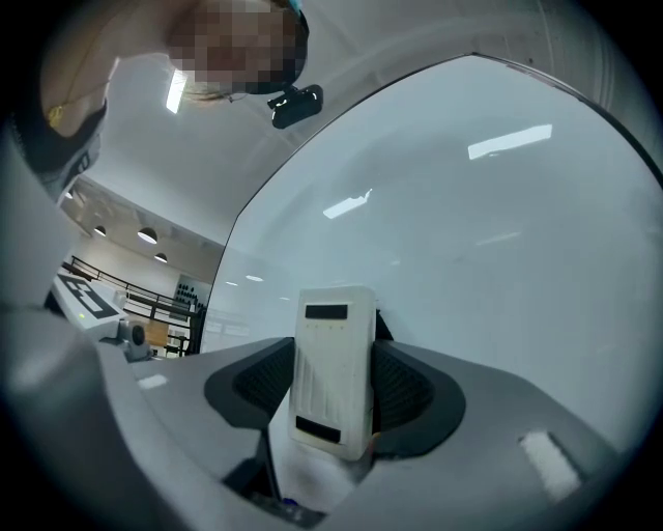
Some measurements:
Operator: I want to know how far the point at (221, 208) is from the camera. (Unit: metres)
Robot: 2.51 metres
